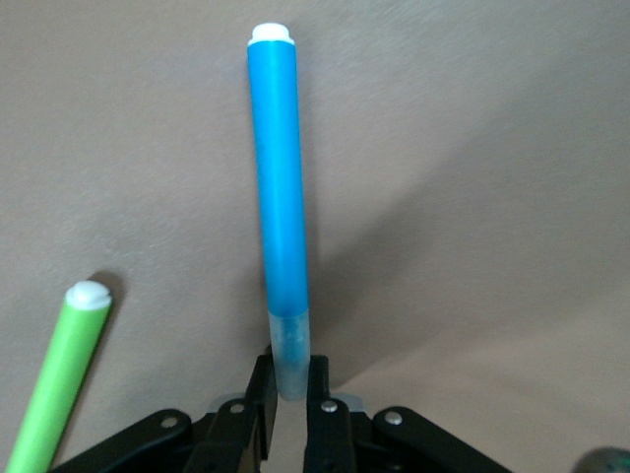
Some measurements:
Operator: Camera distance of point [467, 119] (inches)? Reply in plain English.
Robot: Point [467, 119] sits 5.5 inches from the camera.
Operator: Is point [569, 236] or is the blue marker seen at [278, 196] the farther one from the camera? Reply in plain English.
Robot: Between the blue marker seen at [278, 196] and point [569, 236], the one that lies farther from the camera is point [569, 236].
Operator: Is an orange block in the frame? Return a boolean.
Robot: false
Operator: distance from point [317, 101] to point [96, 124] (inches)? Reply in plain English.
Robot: The distance from point [317, 101] to point [96, 124] is 3.1 inches.
